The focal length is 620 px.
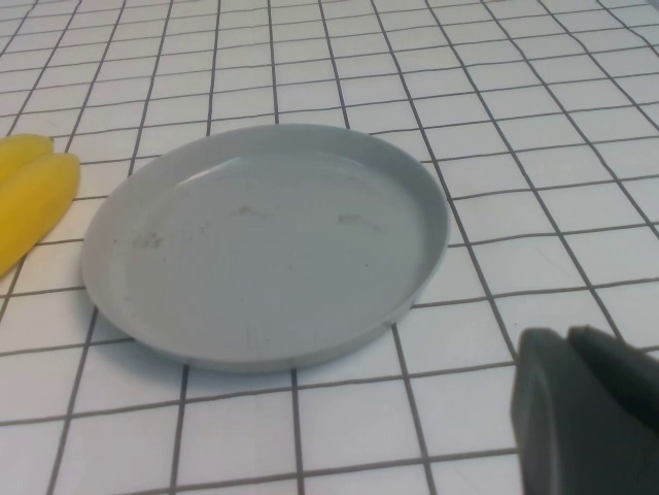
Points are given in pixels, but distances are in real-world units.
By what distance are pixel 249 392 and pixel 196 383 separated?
0.025 metres

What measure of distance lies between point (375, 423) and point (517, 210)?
0.533 ft

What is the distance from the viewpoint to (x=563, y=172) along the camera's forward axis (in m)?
0.378

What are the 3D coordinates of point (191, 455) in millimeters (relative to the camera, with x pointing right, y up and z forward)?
(-55, -78, 251)

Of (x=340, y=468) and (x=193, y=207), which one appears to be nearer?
(x=340, y=468)

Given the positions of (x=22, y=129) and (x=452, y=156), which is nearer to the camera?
(x=452, y=156)

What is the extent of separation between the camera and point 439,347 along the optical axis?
28.3 cm

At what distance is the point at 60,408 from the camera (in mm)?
274

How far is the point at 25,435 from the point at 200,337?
0.082 meters

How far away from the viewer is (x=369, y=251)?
33.1 cm

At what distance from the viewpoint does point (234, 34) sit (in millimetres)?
569

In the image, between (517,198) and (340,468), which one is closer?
(340,468)

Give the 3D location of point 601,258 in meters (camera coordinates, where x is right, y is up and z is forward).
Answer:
(0.139, 0.001, 0.320)

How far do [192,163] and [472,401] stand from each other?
0.228m

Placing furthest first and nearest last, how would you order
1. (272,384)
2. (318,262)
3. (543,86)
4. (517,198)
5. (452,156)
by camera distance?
(543,86)
(452,156)
(517,198)
(318,262)
(272,384)

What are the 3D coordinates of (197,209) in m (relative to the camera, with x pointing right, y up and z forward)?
(-0.077, 0.030, 0.370)

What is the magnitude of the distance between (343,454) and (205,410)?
0.206 ft

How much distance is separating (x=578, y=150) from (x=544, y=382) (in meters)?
0.342

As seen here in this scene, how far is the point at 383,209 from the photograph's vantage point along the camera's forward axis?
1.169ft

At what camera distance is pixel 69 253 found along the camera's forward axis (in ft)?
1.160

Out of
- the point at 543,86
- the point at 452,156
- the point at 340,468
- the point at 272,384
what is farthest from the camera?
the point at 543,86

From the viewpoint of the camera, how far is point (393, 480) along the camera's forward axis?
23.6 centimetres

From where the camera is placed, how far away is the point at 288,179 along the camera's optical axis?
387 millimetres
